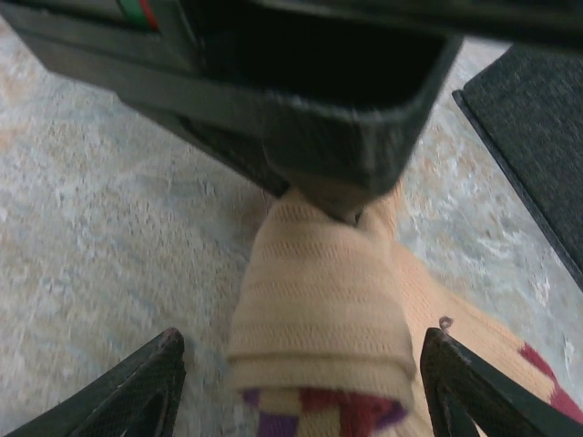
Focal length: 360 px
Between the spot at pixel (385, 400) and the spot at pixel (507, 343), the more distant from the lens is the spot at pixel (507, 343).
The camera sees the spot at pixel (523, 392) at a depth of 2.4 inches.
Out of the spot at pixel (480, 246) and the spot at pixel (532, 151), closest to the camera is the spot at pixel (480, 246).
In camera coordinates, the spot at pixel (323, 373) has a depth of 3.0 inches.
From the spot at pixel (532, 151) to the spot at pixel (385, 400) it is 9.5 inches.
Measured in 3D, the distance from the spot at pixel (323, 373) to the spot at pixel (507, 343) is 4.7 inches.
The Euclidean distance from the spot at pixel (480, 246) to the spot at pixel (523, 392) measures 6.3 inches.
